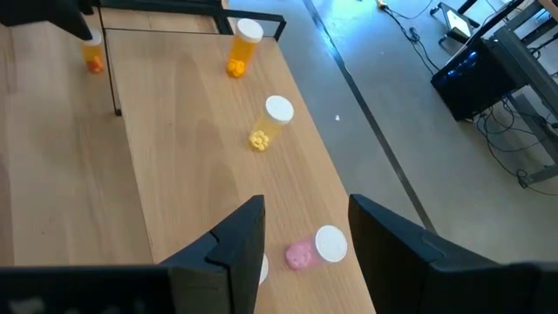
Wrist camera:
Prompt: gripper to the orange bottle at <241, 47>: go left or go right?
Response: Pretty sure it's left.

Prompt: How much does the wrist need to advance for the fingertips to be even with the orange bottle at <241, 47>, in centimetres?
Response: It's 21.2 cm.

